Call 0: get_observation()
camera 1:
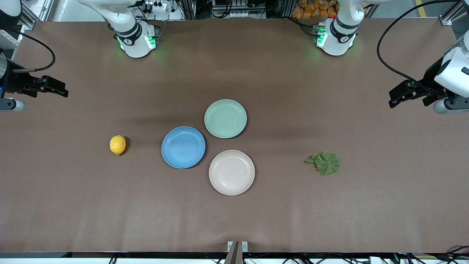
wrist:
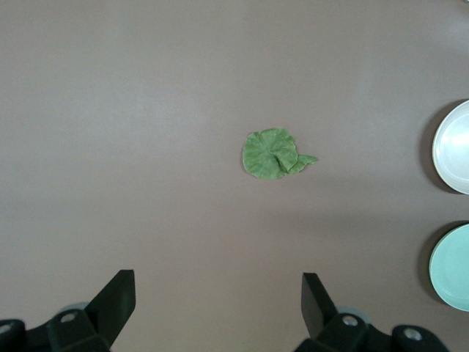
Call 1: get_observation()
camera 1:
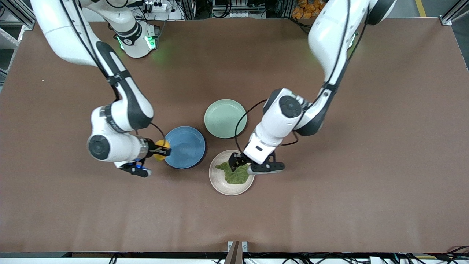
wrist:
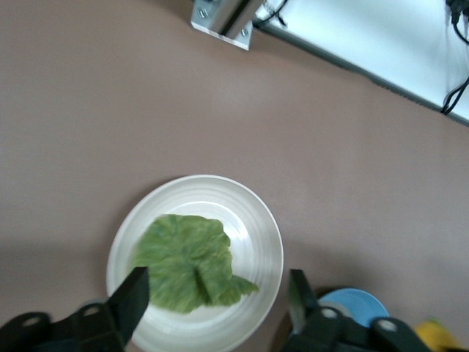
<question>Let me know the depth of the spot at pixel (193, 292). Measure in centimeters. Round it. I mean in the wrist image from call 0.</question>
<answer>64</answer>
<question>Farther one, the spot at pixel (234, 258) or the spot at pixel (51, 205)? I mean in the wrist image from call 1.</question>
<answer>spot at pixel (234, 258)</answer>
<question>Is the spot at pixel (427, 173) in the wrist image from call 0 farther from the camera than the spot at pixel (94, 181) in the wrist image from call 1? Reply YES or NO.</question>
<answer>YES</answer>
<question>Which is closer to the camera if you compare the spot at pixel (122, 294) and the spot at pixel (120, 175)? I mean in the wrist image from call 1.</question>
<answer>spot at pixel (122, 294)</answer>
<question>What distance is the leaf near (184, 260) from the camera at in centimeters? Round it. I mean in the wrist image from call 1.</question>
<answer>31</answer>
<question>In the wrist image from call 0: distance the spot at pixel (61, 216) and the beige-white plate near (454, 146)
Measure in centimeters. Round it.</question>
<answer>85</answer>
